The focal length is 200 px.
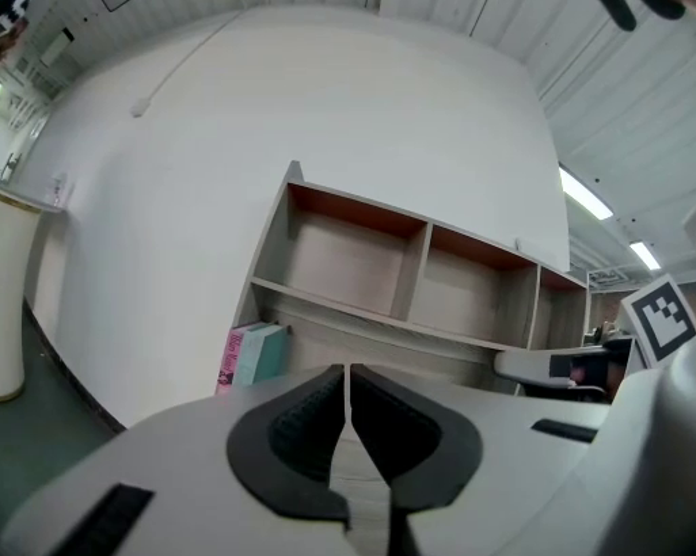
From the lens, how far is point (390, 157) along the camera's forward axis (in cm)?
55.8

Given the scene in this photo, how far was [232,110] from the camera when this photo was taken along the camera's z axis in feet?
1.82

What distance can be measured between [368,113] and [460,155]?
0.34m

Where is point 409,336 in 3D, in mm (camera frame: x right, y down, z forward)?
(149, 146, 485)

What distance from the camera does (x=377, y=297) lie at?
509mm

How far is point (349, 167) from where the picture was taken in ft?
1.80

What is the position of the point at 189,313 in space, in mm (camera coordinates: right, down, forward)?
(-436, 103, 481)

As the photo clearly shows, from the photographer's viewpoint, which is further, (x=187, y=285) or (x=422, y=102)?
(x=422, y=102)

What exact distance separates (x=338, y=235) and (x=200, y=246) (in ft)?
1.29

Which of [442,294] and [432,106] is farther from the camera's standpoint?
[432,106]

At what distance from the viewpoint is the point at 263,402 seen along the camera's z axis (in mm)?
69

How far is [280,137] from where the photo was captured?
54.9cm

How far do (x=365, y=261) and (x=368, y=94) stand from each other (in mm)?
629

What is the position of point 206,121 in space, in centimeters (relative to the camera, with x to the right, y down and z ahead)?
(-52.0, -57.0, 54.6)

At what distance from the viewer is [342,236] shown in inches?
20.46

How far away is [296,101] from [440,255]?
71.0 cm

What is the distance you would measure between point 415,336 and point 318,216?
1.297 feet

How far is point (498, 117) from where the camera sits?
0.62 metres

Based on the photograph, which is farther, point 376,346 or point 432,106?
point 432,106

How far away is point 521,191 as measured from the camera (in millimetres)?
581

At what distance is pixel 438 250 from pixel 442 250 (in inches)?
0.44
